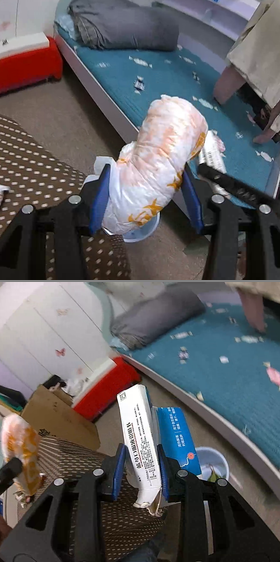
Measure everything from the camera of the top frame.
The camera is separated from the bench at (17, 161) by 162 millimetres.
The camera is separated from the bed at (170, 80) by 1026 millimetres.
The camera is separated from the plastic bag at (160, 161) by 100 millimetres.
Measured across, the plastic bag at (160, 161) comes to 48 millimetres.
The segment joining the plastic bag at (160, 161) and the bed at (170, 80) has a length of 989 millimetres.
